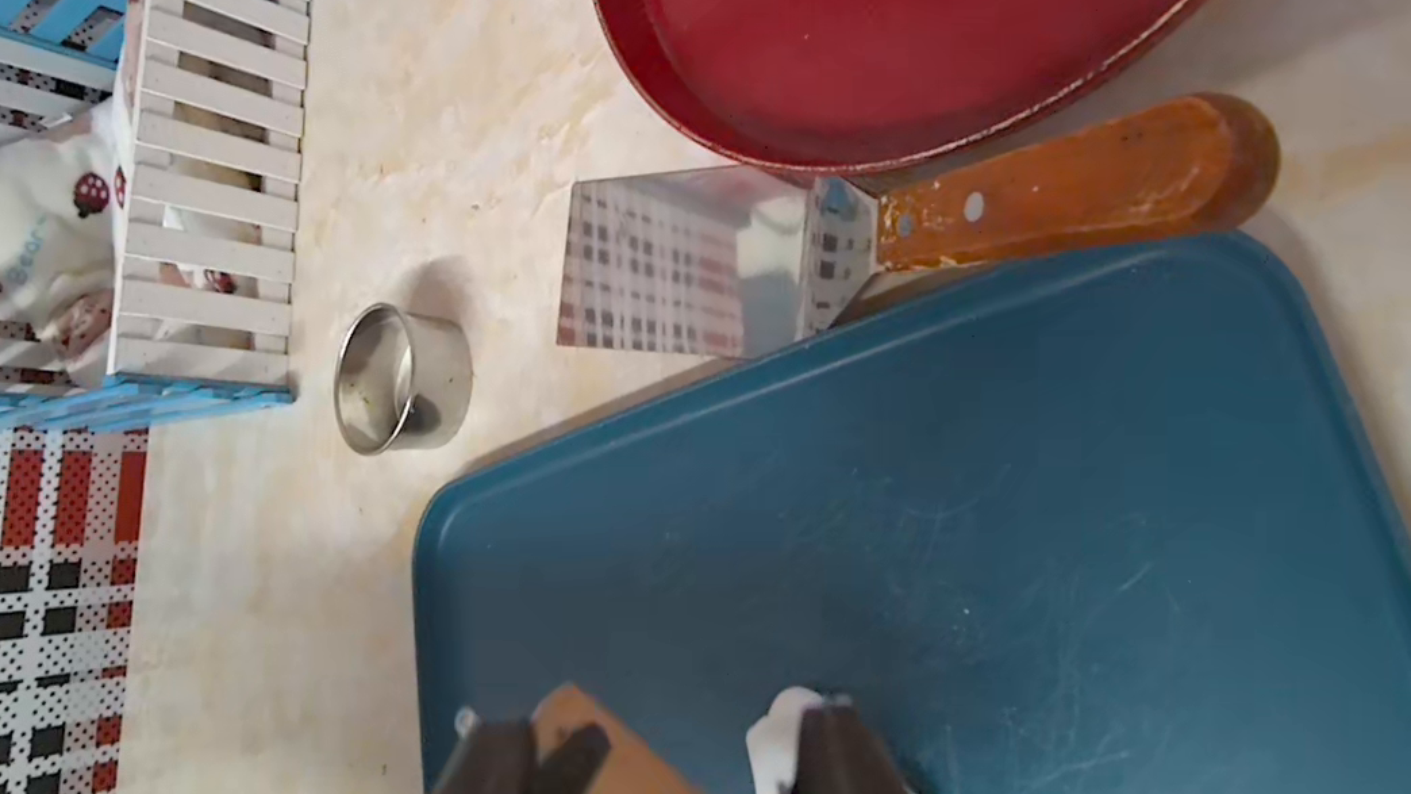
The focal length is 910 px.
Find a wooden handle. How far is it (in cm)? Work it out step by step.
Location: (1167, 172)
Opposite edges: (1067, 135), (1082, 246)
Apparent size = √((1082 − 1067)² + (246 − 135)²) = 112 px
True size ≈ 2.3 cm
Distance from the camera = focal length × true size / apparent size = 910 × 2.3 / 112 = 18.7 cm
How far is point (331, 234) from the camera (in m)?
0.570
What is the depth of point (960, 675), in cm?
27.3
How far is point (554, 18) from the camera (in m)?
0.458
